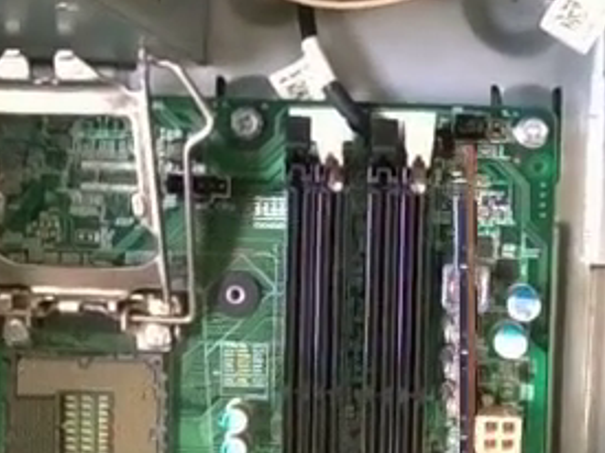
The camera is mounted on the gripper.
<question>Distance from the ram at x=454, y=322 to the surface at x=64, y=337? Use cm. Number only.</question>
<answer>10.0</answer>
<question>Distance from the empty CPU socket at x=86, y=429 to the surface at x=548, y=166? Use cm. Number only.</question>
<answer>13.7</answer>
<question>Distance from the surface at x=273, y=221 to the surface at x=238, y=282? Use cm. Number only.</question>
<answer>1.8</answer>
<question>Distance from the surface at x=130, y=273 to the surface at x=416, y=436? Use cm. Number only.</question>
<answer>8.2</answer>
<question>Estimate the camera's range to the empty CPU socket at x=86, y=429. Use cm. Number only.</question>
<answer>23.2</answer>
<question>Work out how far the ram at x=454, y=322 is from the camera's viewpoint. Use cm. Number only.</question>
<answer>21.5</answer>
